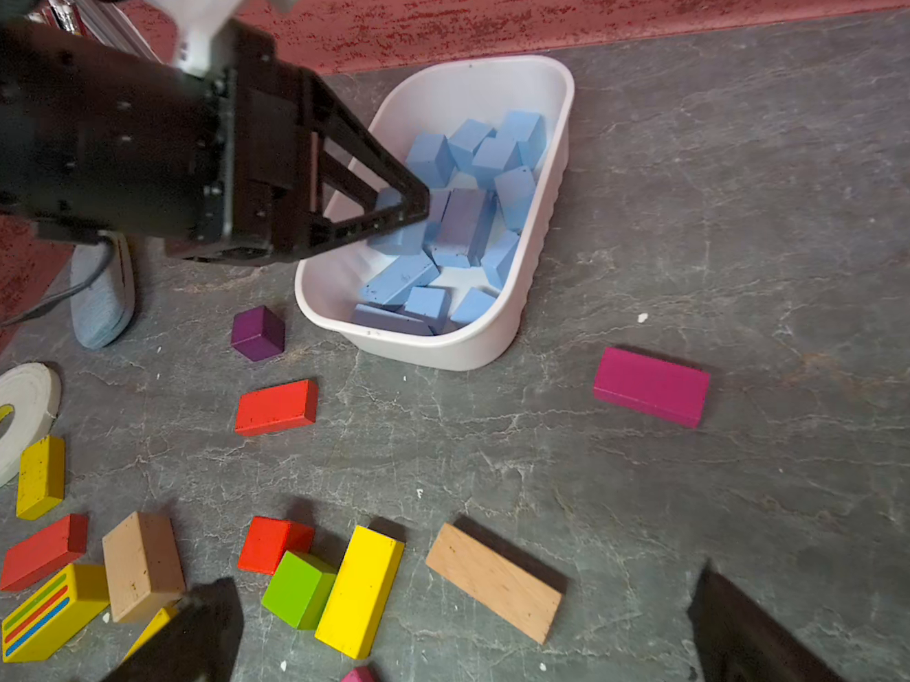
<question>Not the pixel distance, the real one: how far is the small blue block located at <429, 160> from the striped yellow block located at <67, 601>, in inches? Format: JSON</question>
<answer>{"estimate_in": 16}</answer>
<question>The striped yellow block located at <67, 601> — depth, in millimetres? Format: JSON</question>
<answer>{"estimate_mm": 308}</answer>
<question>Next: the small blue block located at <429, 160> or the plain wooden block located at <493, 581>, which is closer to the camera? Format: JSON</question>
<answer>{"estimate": "plain wooden block"}</answer>
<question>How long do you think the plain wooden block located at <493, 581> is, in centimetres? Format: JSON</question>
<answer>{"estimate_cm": 7}</answer>
